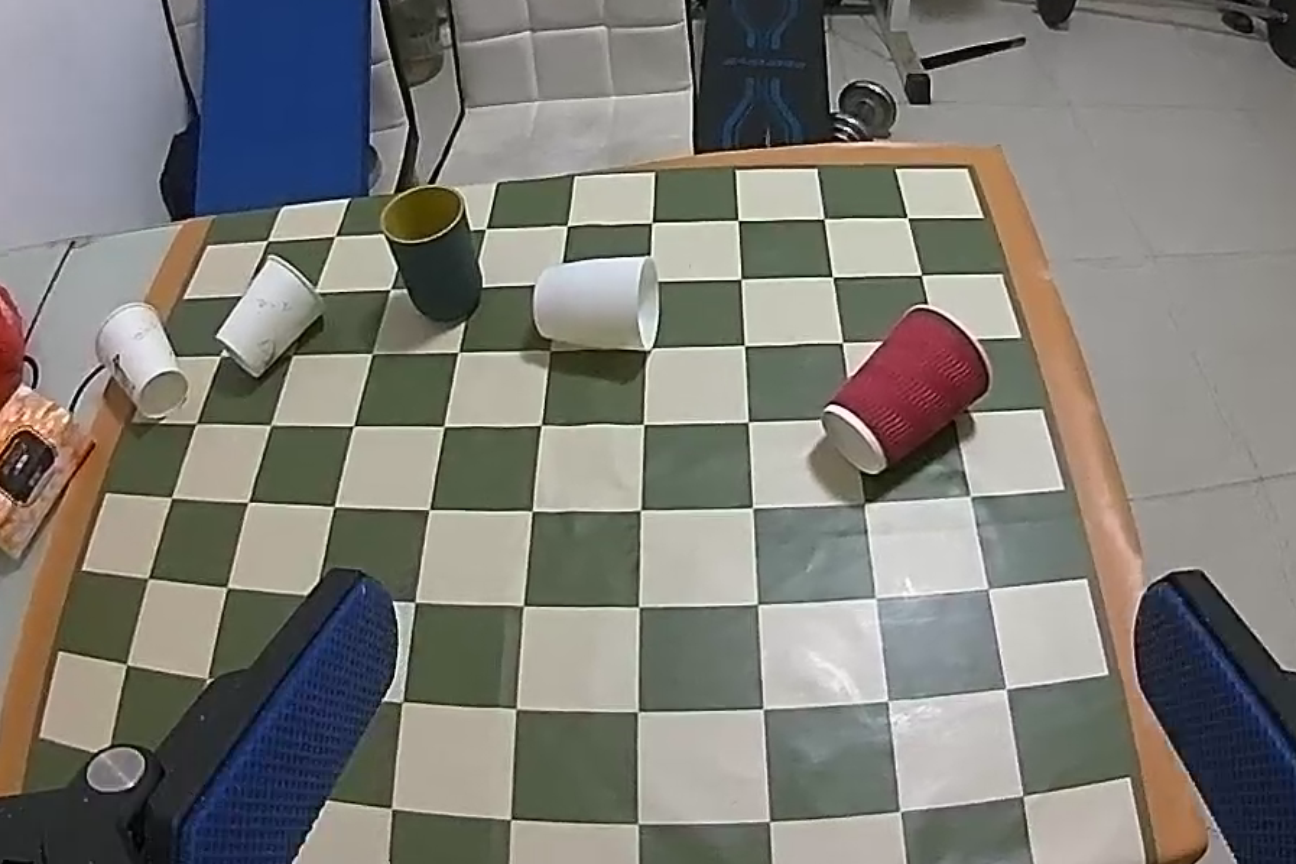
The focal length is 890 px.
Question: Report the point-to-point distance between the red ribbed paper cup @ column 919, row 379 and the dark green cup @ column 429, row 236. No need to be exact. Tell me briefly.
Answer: roughly 396 millimetres

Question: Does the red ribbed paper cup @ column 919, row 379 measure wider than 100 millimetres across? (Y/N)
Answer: N.

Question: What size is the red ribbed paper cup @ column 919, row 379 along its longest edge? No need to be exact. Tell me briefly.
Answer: Around 125 millimetres, longest side.

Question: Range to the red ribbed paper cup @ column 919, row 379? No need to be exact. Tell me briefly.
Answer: Its depth is about 628 millimetres.

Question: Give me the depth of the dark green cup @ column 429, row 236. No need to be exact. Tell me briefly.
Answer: Approximately 673 millimetres.

